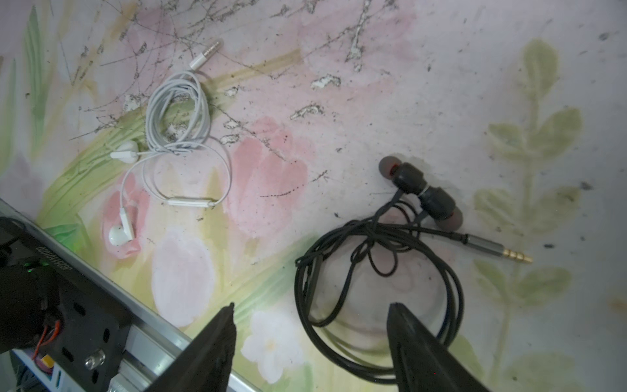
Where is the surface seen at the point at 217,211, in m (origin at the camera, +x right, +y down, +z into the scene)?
(-0.066, 0.013, 0.154)

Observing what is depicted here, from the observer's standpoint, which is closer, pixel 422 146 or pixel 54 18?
pixel 422 146

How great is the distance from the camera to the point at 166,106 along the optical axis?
16.2cm

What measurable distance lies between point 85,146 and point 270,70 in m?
0.184

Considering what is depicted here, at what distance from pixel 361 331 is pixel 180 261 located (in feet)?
0.441

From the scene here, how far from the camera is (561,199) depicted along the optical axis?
0.331 feet

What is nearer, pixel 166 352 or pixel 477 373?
pixel 477 373

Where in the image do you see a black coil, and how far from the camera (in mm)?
(433,200), 104 mm

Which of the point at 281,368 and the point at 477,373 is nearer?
the point at 477,373

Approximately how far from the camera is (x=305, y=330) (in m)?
0.125

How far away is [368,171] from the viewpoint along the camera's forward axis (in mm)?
125

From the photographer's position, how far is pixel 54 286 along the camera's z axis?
0.613 ft

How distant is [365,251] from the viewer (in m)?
0.121

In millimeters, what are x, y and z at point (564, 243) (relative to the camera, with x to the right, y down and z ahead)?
(117, 22, 101)

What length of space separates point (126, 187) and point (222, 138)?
0.322ft

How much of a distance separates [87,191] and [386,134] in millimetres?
250

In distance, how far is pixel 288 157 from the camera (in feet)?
0.455

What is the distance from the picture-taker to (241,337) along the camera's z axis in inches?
5.87
